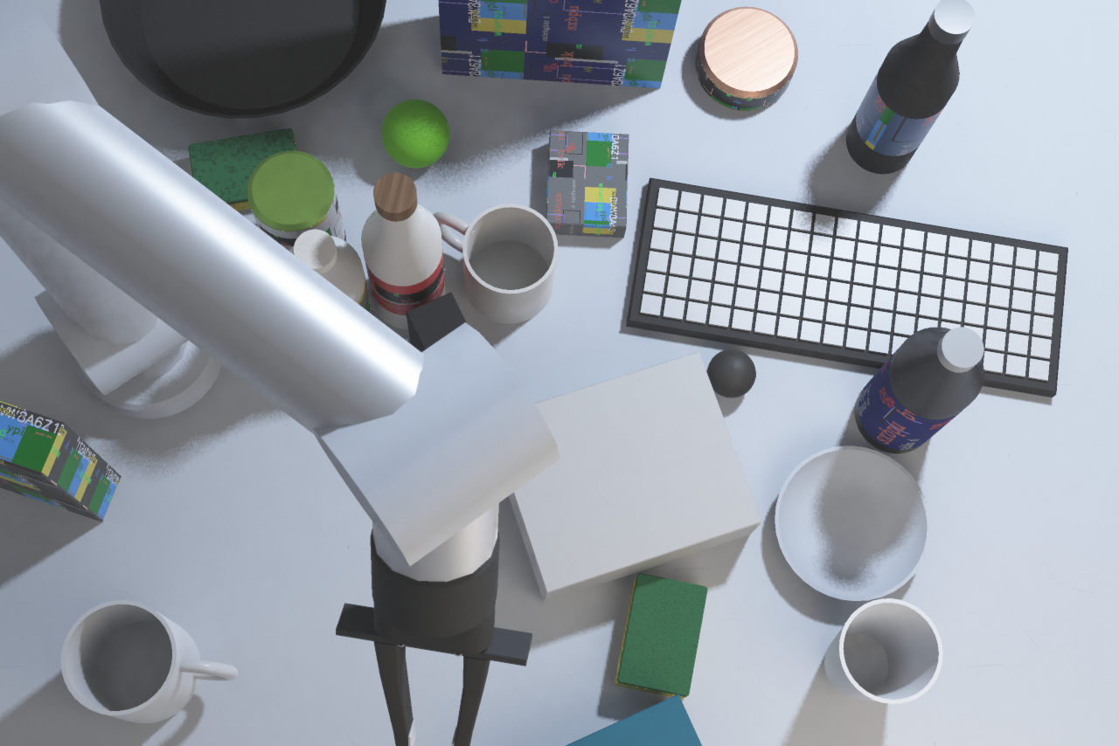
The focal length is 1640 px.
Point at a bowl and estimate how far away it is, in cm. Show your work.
Location: (852, 523)
Edge pixels: (796, 467), (909, 579)
Size in pixels = √((909 - 796)² + (579 - 467)²) = 159 px
Physical size ≈ 12.4 cm
Distance = focal length · physical size / size in pixels = 1640 · 12.4 / 159 = 127.9 cm
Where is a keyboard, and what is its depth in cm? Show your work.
Location: (843, 282)
Edge pixels: (637, 252), (1061, 322)
Size in pixels = √((1061 - 637)² + (322 - 252)²) = 430 px
Physical size ≈ 35.7 cm
Distance = focal length · physical size / size in pixels = 1640 · 35.7 / 430 = 136.2 cm
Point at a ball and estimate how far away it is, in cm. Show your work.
Location: (415, 134)
Edge pixels: (391, 109), (439, 157)
Size in pixels = √((439 - 391)² + (157 - 109)²) = 68 px
Physical size ≈ 5.5 cm
Distance = focal length · physical size / size in pixels = 1640 · 5.5 / 68 = 132.6 cm
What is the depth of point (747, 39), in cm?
139.3
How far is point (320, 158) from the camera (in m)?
1.385
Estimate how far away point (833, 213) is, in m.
1.377
